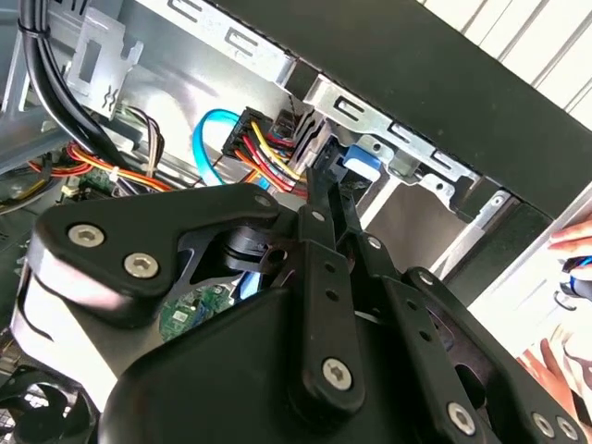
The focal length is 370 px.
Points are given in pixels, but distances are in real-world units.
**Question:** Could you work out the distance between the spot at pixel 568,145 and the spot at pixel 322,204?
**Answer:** 4.0 inches.

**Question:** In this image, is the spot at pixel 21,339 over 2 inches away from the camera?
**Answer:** Yes.

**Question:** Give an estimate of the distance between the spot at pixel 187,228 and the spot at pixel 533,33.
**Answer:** 12.8 inches.

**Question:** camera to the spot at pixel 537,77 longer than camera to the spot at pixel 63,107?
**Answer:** Yes.

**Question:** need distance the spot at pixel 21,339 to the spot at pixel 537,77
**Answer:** 14.5 inches.

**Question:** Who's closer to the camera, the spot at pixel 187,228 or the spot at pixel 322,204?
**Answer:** The spot at pixel 187,228.

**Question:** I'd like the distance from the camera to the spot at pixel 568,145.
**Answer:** 5.7 inches.

